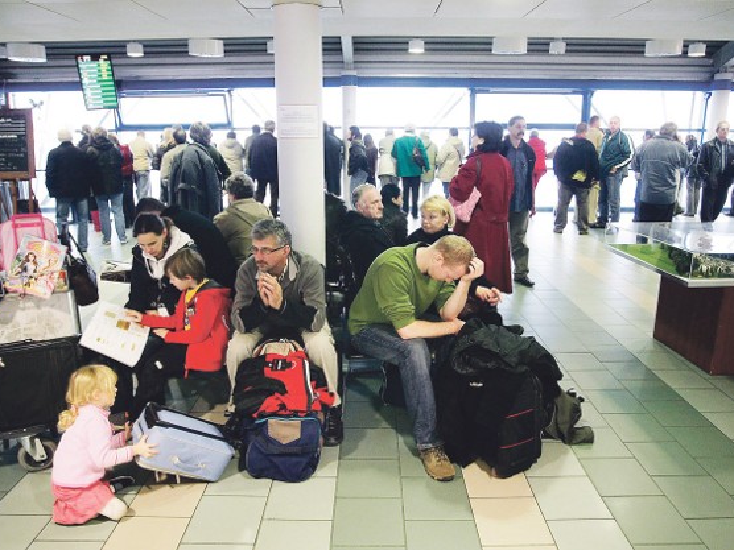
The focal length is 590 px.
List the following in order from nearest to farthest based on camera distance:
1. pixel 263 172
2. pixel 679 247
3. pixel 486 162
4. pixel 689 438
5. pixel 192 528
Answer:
pixel 192 528
pixel 689 438
pixel 679 247
pixel 486 162
pixel 263 172

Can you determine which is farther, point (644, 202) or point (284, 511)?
point (644, 202)

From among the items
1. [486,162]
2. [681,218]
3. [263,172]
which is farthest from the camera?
[681,218]

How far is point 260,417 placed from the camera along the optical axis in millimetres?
3045

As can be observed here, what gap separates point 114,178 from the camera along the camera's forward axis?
8.40 meters

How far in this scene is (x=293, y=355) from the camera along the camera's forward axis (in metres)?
3.18

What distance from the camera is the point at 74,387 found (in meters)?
2.70

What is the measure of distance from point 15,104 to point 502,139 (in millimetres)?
11682

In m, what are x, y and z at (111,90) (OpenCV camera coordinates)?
(-3.77, -2.73, 8.71)

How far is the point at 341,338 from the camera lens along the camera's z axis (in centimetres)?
448

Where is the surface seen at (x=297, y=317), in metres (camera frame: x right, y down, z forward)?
(-0.39, 0.24, 3.30)

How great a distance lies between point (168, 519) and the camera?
270cm

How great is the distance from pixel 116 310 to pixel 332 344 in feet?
4.10

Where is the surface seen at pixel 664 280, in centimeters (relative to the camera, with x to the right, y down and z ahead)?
(236, 4, 464)

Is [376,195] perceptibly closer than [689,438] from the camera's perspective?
No

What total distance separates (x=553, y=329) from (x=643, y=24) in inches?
127

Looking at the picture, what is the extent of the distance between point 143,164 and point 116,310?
716 centimetres

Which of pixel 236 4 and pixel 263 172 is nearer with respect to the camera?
pixel 236 4

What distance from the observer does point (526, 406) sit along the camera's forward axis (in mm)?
2975

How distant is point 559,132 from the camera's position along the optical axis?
13010 millimetres

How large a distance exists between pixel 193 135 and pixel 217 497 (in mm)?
4587

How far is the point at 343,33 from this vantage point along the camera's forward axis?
261 inches

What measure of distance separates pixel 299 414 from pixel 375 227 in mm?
1567
